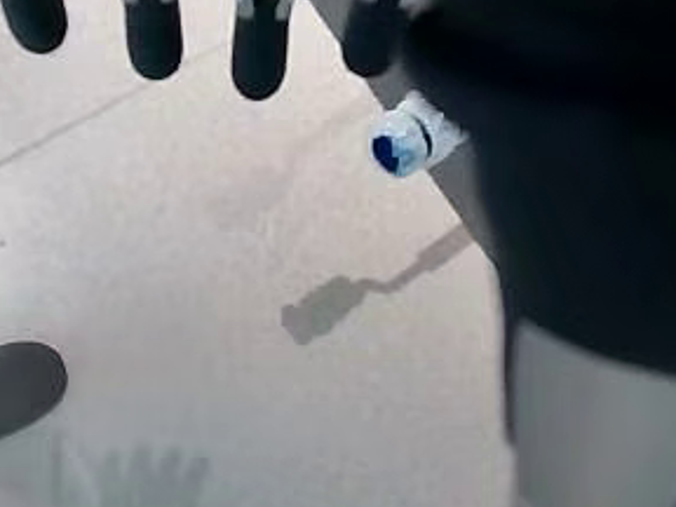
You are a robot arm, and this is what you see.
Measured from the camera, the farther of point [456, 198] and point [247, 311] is point [456, 198].
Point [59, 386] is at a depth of 57 centimetres.
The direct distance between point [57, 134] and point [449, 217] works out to 37 centimetres.
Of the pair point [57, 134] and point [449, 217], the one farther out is point [449, 217].
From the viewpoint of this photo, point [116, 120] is 64 centimetres away.
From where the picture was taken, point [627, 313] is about 7 centimetres away.
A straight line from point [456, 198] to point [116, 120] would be 33 centimetres long.
